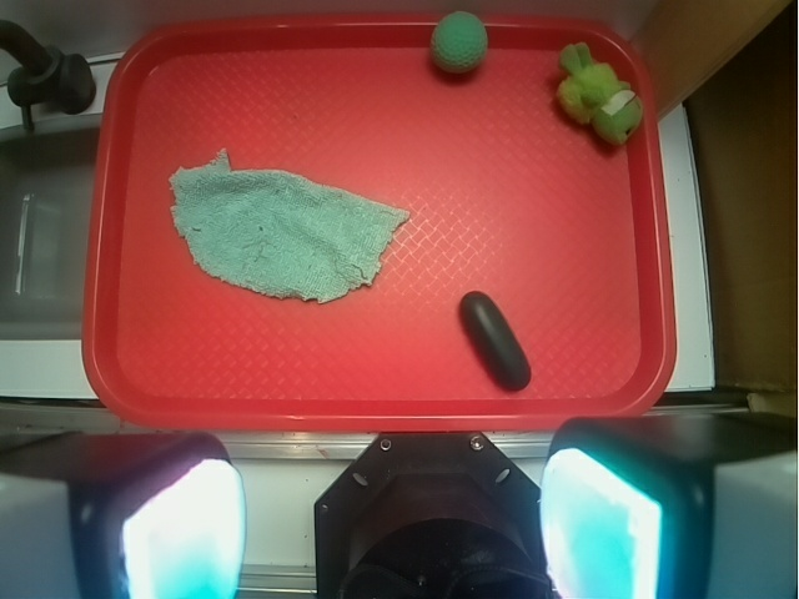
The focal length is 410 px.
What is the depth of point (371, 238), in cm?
29.5
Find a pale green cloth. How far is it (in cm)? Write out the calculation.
Position in the image: (281, 232)
Edges: (173, 199), (379, 268)
Apparent size = √((379 - 173)² + (268 - 199)²) = 217 px
Physical size ≈ 16.3 cm
Distance from the camera = focal length × physical size / apparent size = 410 × 16.3 / 217 = 30.8 cm
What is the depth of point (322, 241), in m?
0.30
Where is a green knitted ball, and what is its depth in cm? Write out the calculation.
Position in the image: (460, 43)
Edges: (431, 43), (487, 43)
Apparent size = 487 - 431 = 56 px
Physical size ≈ 4.1 cm
Distance from the camera = focal length × physical size / apparent size = 410 × 4.1 / 56 = 30.0 cm
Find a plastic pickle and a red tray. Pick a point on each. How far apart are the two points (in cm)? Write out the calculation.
Plastic pickle: at (493, 337), depth ≈ 27.1 cm
Red tray: at (376, 401), depth ≈ 28.8 cm
Difference across the image ≈ 9.0 cm
Depth difference = 28.8 - 27.1 = 1.7 cm
Distance = √(difference across the image² + depth difference²) = √(9.0² + 1.7²) = 9.2 cm
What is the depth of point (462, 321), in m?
0.29
